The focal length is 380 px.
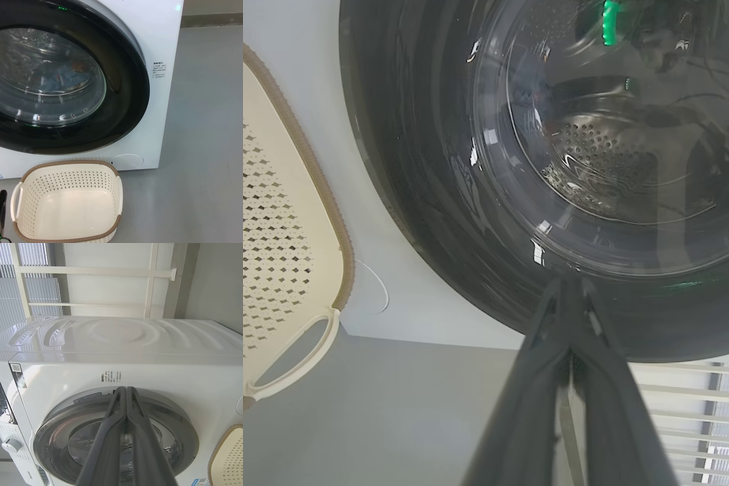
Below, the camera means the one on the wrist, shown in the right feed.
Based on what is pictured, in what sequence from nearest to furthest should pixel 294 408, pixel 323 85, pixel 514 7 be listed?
pixel 514 7
pixel 323 85
pixel 294 408

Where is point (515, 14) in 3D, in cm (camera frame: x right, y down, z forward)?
(2.2, -18.2, 29.0)

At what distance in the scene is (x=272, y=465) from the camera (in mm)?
526

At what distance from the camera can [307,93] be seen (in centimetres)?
38.4

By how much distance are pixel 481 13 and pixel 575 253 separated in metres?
0.227

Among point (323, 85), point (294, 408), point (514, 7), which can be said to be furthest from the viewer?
point (294, 408)

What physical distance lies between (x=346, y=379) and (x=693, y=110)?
1.981 feet

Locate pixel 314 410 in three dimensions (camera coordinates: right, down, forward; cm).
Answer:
(-22.5, 22.5, 58.1)

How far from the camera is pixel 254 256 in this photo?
48.1 centimetres

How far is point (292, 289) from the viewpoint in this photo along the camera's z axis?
1.516 feet

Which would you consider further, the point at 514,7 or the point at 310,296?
the point at 310,296

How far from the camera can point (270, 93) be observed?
0.371m

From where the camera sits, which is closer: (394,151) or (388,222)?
(394,151)

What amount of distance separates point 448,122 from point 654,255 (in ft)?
0.743

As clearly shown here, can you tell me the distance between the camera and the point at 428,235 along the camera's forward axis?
37.4 centimetres

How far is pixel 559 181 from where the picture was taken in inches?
14.31

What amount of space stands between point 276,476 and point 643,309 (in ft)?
1.617

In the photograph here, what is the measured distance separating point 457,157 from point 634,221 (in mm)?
178

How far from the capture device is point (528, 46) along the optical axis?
30.4cm

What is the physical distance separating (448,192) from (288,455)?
0.426m

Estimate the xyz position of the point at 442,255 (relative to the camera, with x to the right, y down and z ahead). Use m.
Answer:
(-0.040, 0.012, 0.390)

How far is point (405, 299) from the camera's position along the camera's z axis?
1.703ft
